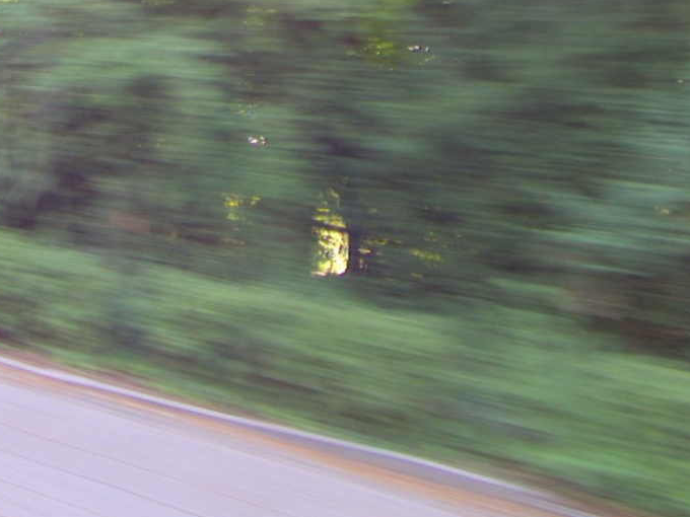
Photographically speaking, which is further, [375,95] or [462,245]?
[375,95]

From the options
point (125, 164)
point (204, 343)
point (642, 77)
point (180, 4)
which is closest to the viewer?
point (204, 343)

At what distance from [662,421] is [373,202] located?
9.47ft

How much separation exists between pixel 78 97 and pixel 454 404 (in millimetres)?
3405

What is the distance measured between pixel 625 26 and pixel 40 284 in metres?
3.91

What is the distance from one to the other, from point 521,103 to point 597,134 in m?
0.55

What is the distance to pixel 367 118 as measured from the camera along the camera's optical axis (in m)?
8.07

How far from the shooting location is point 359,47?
388 inches

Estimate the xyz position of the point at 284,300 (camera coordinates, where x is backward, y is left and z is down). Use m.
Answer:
(-5.63, 0.35, 0.22)

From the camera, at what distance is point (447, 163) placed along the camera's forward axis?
8.03m

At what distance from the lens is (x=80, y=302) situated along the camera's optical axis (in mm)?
6115

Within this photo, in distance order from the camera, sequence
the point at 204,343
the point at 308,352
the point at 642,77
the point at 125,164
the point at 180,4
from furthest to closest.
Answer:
1. the point at 180,4
2. the point at 125,164
3. the point at 642,77
4. the point at 204,343
5. the point at 308,352

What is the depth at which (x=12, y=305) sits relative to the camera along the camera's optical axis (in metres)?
6.33

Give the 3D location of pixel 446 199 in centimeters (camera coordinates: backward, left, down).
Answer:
(-697, -65, -39)

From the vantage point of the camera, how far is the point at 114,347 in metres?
6.52

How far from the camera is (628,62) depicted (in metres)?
6.49

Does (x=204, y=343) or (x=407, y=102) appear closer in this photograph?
(x=204, y=343)

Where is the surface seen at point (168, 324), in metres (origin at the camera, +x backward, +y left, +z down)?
(-5.90, 1.04, 0.39)

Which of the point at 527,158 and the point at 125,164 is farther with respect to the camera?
the point at 125,164

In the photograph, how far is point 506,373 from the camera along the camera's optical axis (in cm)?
624

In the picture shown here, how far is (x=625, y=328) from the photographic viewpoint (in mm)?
6371

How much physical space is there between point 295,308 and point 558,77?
221 centimetres

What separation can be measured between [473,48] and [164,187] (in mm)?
2413
